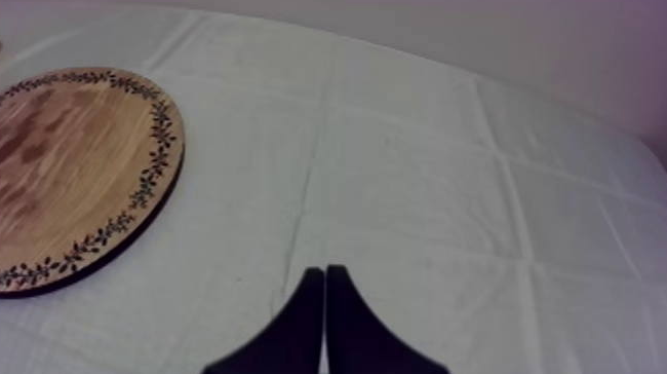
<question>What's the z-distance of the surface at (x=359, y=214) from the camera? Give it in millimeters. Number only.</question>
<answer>353</answer>
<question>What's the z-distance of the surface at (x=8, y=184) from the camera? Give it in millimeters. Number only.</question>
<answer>283</answer>
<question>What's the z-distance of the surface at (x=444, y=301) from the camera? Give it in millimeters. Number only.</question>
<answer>310</answer>
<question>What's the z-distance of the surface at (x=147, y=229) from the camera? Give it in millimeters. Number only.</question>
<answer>294</answer>
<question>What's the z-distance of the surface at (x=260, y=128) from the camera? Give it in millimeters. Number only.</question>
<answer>406</answer>
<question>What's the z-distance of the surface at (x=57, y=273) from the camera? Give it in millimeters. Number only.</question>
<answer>237</answer>
